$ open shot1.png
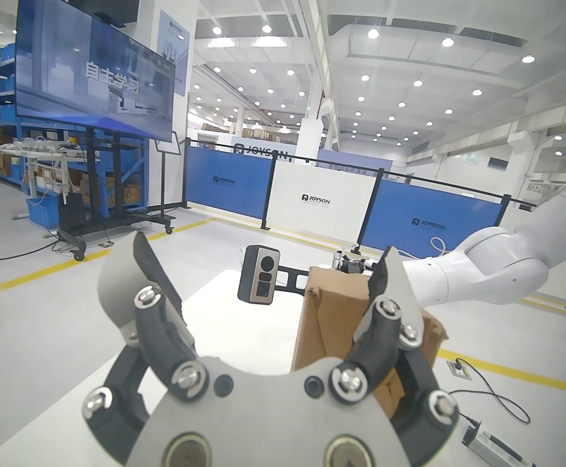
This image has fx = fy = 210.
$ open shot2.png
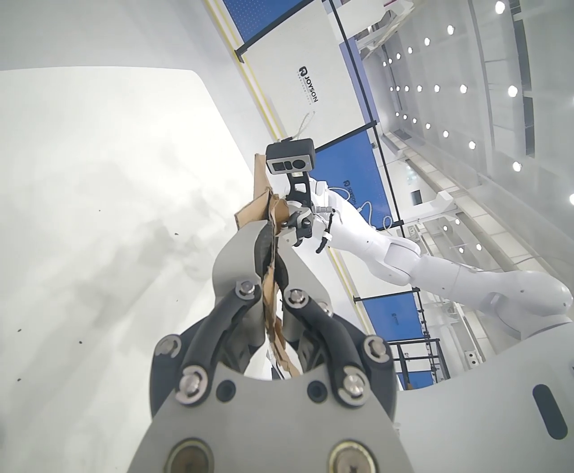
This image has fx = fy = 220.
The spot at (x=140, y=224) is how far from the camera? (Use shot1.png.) Approximately 257 centimetres
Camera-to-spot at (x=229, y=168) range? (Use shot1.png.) Approximately 323 centimetres
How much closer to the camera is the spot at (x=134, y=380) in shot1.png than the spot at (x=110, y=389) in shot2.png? 14 centimetres
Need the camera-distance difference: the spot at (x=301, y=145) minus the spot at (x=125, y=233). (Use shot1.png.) Approximately 253 centimetres
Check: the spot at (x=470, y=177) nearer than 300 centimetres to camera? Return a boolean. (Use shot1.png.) False
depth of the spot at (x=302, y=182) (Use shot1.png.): Approximately 291 centimetres
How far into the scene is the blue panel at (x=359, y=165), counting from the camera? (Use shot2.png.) Approximately 274 centimetres
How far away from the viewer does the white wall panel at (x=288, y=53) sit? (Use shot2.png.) Approximately 226 centimetres
